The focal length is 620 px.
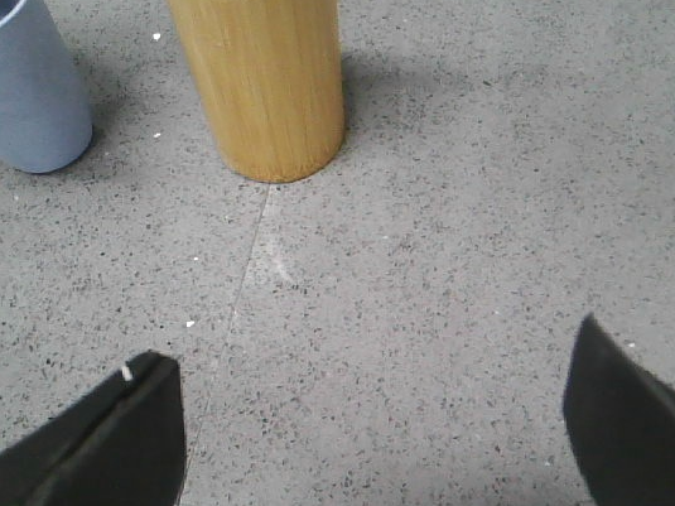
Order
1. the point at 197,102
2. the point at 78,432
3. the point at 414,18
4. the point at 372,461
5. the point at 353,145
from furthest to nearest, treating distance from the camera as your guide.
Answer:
the point at 414,18 → the point at 197,102 → the point at 353,145 → the point at 372,461 → the point at 78,432

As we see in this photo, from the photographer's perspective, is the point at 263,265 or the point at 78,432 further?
the point at 263,265

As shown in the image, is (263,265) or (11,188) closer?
(263,265)

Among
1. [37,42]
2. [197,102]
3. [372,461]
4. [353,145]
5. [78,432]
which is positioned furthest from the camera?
[197,102]

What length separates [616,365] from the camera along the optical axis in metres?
0.099

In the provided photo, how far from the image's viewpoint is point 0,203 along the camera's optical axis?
0.375 metres

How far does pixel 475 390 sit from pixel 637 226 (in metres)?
0.133

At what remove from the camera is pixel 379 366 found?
0.308 meters

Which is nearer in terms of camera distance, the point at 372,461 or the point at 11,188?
the point at 372,461

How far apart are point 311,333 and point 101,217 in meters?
0.144

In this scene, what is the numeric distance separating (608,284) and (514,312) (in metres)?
0.053

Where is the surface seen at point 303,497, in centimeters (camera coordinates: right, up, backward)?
(-1.5, -10.7, -28.1)

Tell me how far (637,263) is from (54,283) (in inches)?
12.26

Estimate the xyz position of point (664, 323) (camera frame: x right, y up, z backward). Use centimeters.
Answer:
(16.2, -3.5, -30.8)

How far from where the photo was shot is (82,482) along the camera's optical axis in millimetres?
83

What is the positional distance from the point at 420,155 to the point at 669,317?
15.9 cm

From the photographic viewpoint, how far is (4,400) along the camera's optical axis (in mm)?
313

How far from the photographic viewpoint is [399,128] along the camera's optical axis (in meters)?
0.384

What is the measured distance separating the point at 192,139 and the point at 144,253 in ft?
0.272

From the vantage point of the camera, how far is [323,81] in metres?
0.319

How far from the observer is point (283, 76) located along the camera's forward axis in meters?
0.298

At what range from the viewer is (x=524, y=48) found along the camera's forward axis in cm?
41.2

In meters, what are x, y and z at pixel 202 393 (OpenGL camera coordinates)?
(-0.065, -0.067, -0.308)
